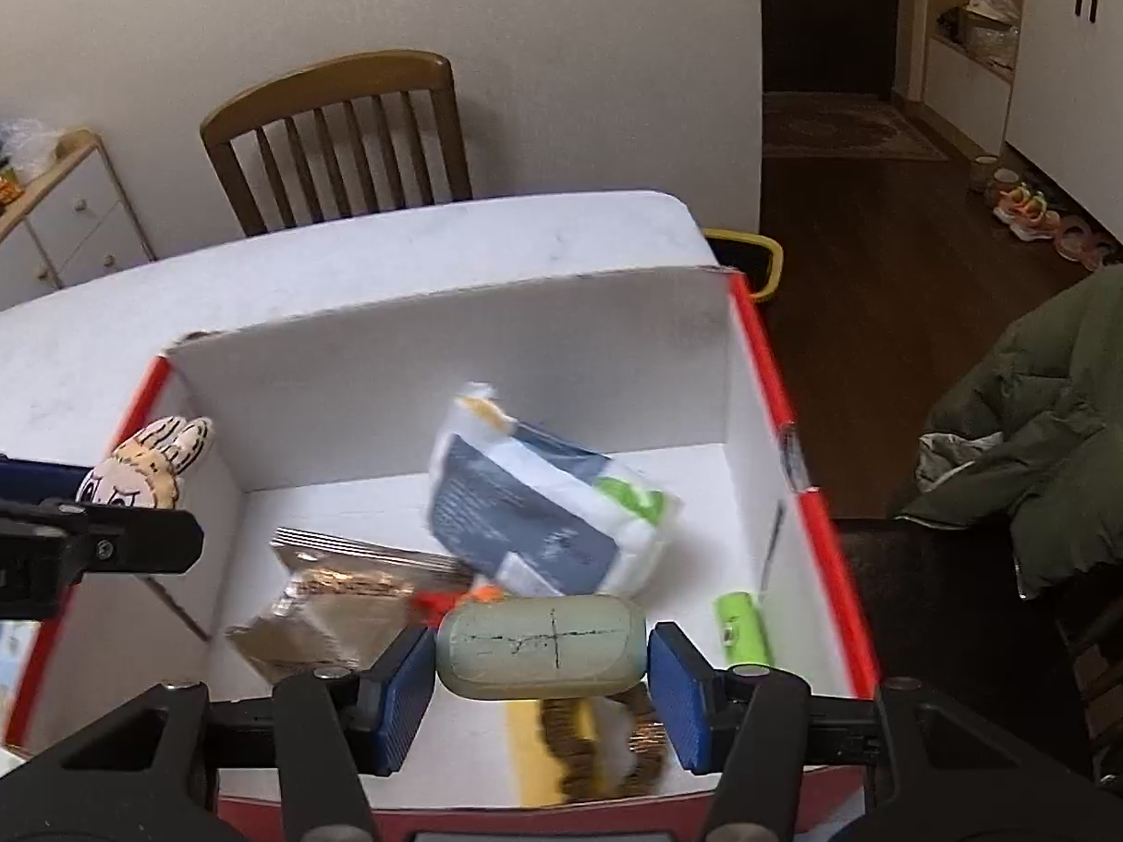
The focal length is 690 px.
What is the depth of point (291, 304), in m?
0.515
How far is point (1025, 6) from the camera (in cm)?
142.0
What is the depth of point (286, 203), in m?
1.133
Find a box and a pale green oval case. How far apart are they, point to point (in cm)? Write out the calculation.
Box: at (652, 368), depth: about 32.3 cm
Pale green oval case: at (529, 648), depth: about 14.2 cm
Gap across the image: about 10.3 cm
Depth gap = 32.3 - 14.2 = 18.1 cm
Distance = sqrt(gap across the image^2 + depth gap^2) = sqrt(10.3^2 + 18.1^2) = 20.8 cm
